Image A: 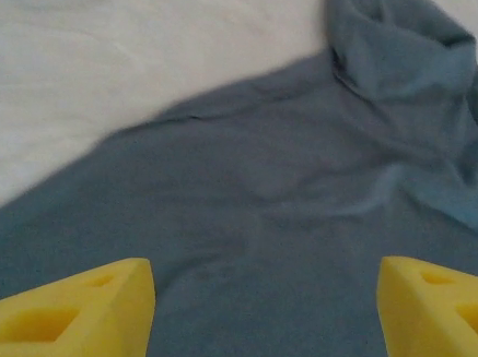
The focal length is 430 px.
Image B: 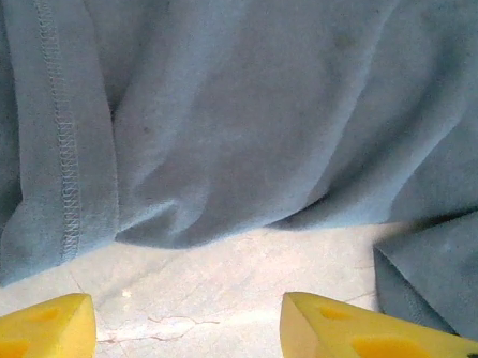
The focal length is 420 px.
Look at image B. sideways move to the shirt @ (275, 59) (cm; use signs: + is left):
-4.4
